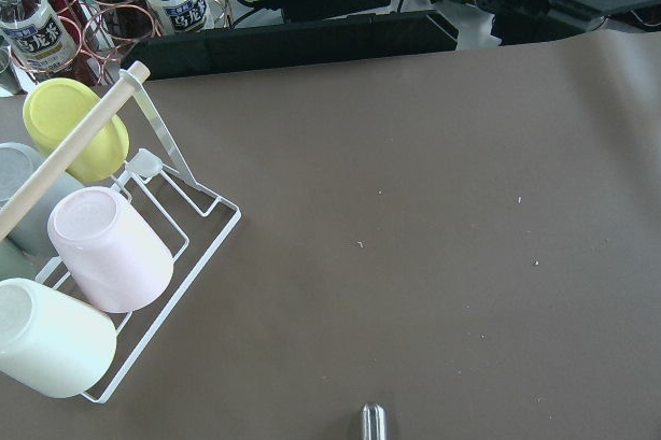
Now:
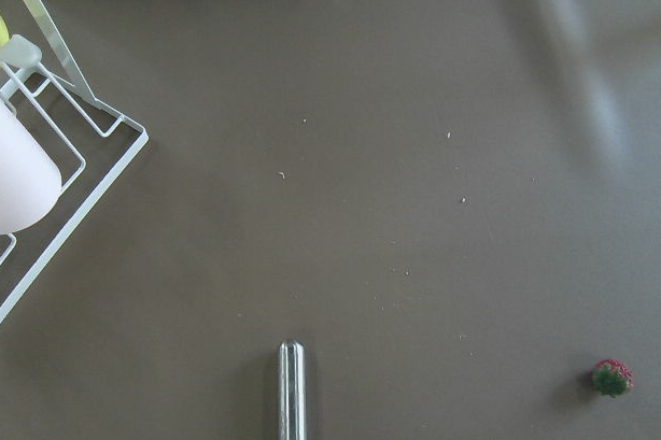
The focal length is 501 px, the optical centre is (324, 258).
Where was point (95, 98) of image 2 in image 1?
[196, 182]
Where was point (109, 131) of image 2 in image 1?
[208, 211]
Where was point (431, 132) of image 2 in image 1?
[502, 198]
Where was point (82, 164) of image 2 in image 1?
[186, 241]
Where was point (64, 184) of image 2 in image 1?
[170, 259]
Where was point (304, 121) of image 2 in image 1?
[379, 193]
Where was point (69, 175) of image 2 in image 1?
[175, 252]
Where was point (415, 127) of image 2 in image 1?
[486, 194]
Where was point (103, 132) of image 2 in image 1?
[203, 212]
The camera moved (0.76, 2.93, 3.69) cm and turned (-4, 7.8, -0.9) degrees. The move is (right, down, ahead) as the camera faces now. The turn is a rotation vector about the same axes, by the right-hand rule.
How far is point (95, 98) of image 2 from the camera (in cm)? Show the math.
Match in image 1: (196, 182)
Lens distortion: small
With the camera's turn undone = (196, 182) rotated by (4, -7.8, 0.9) degrees = (119, 139)
Parallax in y = 139 - 98 = 41 px
Pixels from centre = 139 - 258 = -119 px
Depth = (focal length · move down - pixels from centre · move ahead) / parallax = (501 · 2.93 - (-119) · 3.69) / 41 = (1467.93 - (-439.11)) / 41 = 1907.04 / 41 = 46.5 cm
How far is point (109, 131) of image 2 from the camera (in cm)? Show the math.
Match in image 1: (208, 211)
Lens distortion: small
With the camera's turn undone = (208, 211) rotated by (4, -7.8, 0.9) degrees = (133, 170)
Parallax in y = 170 - 131 = 39 px
Pixels from centre = 170 - 258 = -88 px
Depth = (focal length · move down - pixels from centre · move ahead) / parallax = (501 · 2.93 - (-88) · 3.69) / 39 = (1467.93 - (-324.72)) / 39 = 1792.65 / 39 = 46.0 cm
